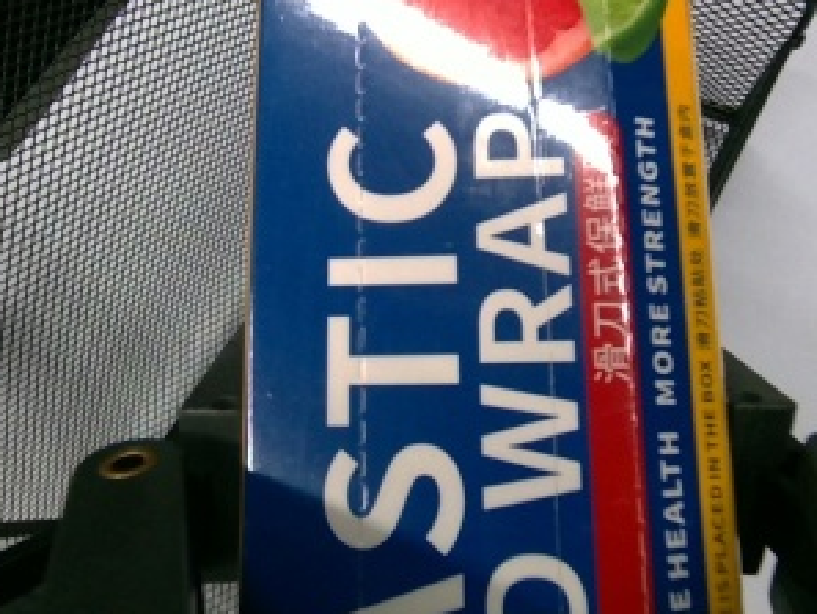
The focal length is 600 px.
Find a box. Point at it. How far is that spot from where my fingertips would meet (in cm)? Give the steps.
Where the fingertips would meet: pixel (456, 340), depth ≈ 11.2 cm
Box: pixel (488, 491), depth ≈ 6.9 cm
Forward = object depth - fingertip depth = 6.9 - 11.2 = -4.3 cm
Right of the fingertips ≈ 0.0 cm
Down from the fingertips ≈ 1.5 cm
Total distance = √(forward² + right² + down²) = √((-4.3)² + 0.0² + 1.5²) = 4.6 cm
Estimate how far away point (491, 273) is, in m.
0.07
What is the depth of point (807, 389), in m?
0.23
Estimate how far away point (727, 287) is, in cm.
24.3
